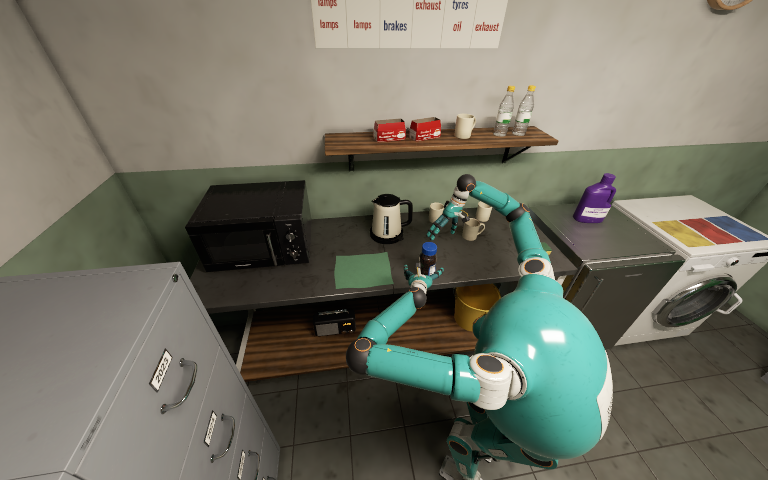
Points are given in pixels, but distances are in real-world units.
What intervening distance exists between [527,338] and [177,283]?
0.905 meters

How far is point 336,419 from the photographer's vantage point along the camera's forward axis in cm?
170.4

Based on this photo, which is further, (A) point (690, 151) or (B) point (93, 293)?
(A) point (690, 151)

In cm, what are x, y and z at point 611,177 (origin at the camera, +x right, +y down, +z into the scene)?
(121.5, -33.4, 161.7)

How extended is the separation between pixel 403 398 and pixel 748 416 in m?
1.996

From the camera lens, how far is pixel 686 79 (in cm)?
158.0

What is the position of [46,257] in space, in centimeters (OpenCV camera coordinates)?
(-118.7, 6.2, 106.4)

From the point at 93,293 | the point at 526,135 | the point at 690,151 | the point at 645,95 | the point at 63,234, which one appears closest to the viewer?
the point at 93,293

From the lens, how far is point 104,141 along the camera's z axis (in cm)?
134.0

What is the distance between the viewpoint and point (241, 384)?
44.58 inches

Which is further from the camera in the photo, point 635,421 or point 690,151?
point 690,151

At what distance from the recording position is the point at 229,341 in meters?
2.082

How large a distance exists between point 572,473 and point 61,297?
2.148m

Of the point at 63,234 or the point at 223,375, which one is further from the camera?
the point at 63,234

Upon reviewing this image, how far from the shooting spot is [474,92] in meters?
1.455

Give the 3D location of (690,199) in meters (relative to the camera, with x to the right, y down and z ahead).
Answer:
(2.047, -0.271, 2.022)

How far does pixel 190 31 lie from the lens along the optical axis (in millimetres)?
1155

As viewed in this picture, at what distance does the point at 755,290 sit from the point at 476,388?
9.772 ft

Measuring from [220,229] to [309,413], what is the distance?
1.165m

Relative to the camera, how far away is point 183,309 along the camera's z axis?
77.5cm

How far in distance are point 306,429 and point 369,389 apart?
0.403 metres

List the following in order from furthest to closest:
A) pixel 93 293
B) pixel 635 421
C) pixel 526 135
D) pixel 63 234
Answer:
pixel 635 421, pixel 526 135, pixel 63 234, pixel 93 293

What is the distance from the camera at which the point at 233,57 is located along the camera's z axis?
4.020 feet
